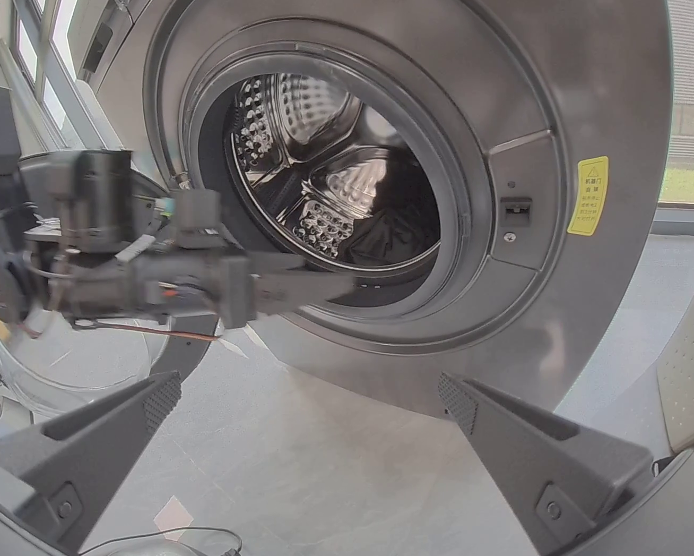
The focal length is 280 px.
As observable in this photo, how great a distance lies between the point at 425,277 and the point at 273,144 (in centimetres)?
46.0

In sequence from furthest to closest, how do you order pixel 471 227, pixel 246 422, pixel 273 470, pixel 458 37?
1. pixel 246 422
2. pixel 273 470
3. pixel 471 227
4. pixel 458 37

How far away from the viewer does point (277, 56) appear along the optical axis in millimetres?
153

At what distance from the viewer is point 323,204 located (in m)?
0.616

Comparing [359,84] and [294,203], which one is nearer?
[359,84]

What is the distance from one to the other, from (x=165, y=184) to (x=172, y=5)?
0.259 metres

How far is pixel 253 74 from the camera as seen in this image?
0.553 feet

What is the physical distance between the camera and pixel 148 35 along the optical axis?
0.154 meters

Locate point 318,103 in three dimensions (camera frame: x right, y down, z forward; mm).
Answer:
(-47, -336, 467)

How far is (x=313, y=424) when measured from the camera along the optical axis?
23.11 inches

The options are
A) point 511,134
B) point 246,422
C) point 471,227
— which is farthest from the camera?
point 246,422

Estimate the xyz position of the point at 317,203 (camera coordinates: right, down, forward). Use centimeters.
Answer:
(-6.6, -16.9, 61.0)

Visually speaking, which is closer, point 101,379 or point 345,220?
point 101,379

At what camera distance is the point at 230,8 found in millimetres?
131

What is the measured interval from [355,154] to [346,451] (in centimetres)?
60.1

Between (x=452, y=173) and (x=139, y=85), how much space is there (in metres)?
0.339

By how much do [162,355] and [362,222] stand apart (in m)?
0.455

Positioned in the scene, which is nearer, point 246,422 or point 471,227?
point 471,227

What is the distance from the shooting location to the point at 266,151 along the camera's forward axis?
55.1 cm

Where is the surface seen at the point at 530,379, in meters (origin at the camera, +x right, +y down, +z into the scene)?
(0.223, 0.127, 0.304)

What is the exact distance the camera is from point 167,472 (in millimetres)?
542

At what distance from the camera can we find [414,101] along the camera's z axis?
152mm

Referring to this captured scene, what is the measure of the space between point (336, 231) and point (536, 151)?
0.480 metres
